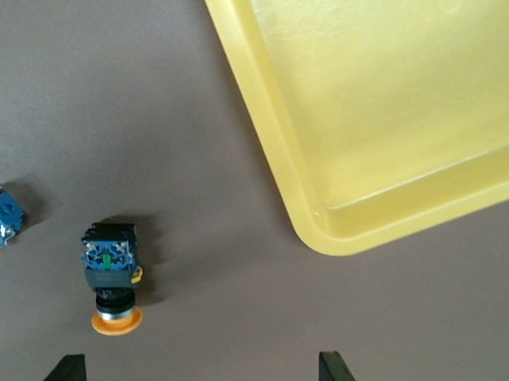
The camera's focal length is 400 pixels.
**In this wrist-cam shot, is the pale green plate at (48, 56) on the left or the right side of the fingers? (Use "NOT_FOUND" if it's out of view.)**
NOT_FOUND

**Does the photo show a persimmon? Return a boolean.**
False

